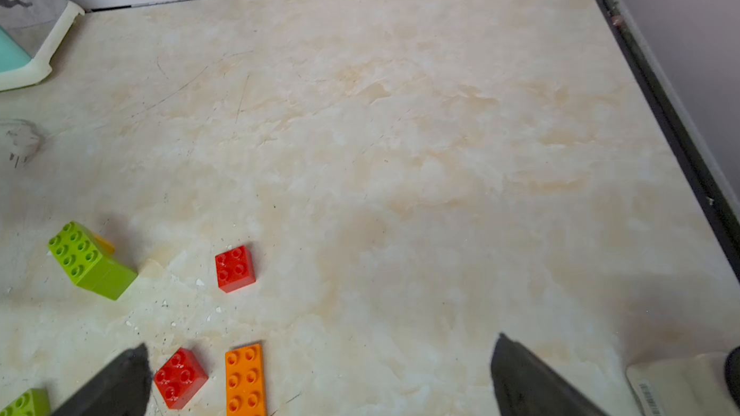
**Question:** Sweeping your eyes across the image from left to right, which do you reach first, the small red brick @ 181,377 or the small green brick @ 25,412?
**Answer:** the small green brick

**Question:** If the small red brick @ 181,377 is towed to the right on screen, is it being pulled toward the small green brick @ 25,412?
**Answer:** no

